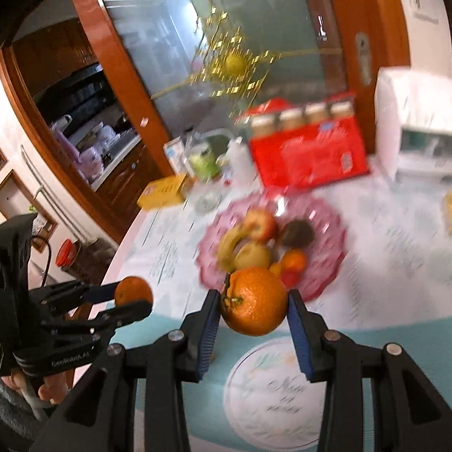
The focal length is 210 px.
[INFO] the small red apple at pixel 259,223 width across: 0.056 meters
